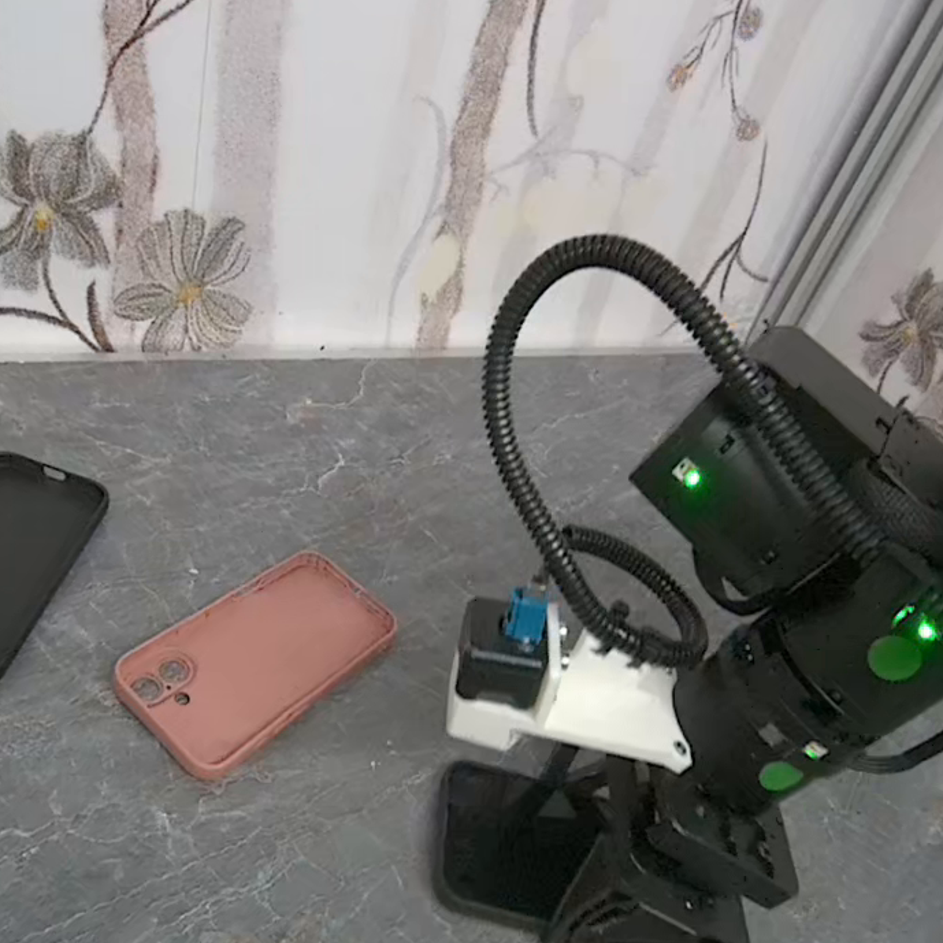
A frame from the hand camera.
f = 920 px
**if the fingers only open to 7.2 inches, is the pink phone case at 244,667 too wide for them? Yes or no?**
No

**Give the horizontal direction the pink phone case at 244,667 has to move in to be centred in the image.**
Right

